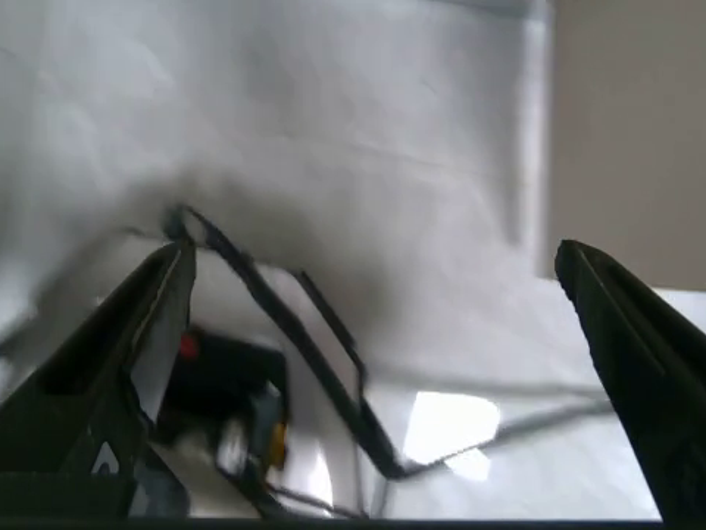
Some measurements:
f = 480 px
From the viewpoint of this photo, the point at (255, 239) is 34.2 inches away.
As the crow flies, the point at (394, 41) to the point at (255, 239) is 16.8 inches.
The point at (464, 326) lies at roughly 33.9 inches from the camera.
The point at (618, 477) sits 33.9 inches from the camera.
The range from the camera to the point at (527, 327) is 33.9 inches.
